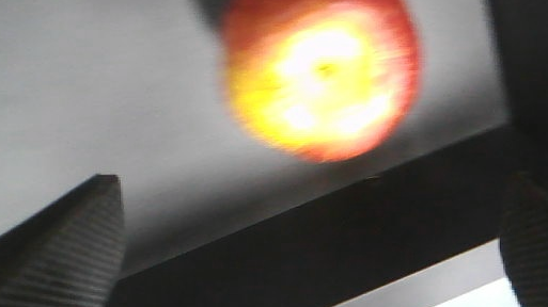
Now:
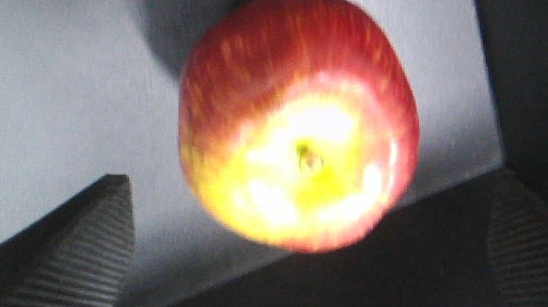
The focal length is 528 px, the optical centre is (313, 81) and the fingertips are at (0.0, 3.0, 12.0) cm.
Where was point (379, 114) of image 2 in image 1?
[384, 36]
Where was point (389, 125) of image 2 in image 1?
[392, 45]
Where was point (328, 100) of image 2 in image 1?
[341, 24]
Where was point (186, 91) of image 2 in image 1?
[226, 23]
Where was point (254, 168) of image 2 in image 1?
[281, 80]
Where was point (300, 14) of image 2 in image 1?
out of view
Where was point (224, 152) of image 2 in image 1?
[257, 66]
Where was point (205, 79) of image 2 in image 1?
[242, 10]
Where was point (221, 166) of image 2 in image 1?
[255, 79]
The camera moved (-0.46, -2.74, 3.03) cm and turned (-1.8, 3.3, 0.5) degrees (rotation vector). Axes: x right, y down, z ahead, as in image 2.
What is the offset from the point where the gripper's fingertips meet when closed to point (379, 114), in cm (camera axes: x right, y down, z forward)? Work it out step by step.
Same point in image 1: (384, 36)
Lens distortion: small
Corrected for the turn = (384, 36) rotated by (1.8, -3.3, -0.5) degrees = (353, 19)
Disparity in y = 19 - 114 = -95 px
Pixels from centre = 19 - 81 = -62 px
Depth = (focal length · move down - pixels from centre · move ahead) / disparity = (528 · (-2.74) - (-62) · 3.03) / (-95) = (-1446.72 - (-187.86)) / (-95) = -1258.86 / (-95) = 13.3 cm
Right of the camera = (x - centre x) · depth / focal length = (379 - 313) · 13.3 / 528 = 1.7 cm
Down from the camera = (y - centre y) · depth / focal length = (114 - 81) · 13.3 / 528 = 0.8 cm
From the fingertips = (right, down, depth) - fingertips = (1.7, 0.8, 13.3) - (0.0, 3.0, 12.0) = (1.7, -2.2, 1.3) cm
Between the fingers? no
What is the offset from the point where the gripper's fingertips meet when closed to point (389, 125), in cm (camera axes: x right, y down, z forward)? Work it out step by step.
Same point in image 1: (392, 45)
Lens distortion: small
Corrected for the turn = (392, 45) rotated by (1.8, -3.3, -0.5) degrees = (361, 28)
Disparity in y = 28 - 125 = -97 px
Pixels from centre = 28 - 81 = -53 px
Depth = (focal length · move down - pixels from centre · move ahead) / disparity = (528 · (-2.74) - (-53) · 3.03) / (-97) = (-1446.72 - (-160.59)) / (-97) = -1286.13 / (-97) = 13.3 cm
Right of the camera = (x - centre x) · depth / focal length = (389 - 313) · 13.3 / 528 = 1.9 cm
Down from the camera = (y - centre y) · depth / focal length = (125 - 81) · 13.3 / 528 = 1.1 cm
From the fingertips = (right, down, depth) - fingertips = (1.9, 1.1, 13.3) - (0.0, 3.0, 12.0) = (1.9, -1.9, 1.3) cm
Between the fingers? no
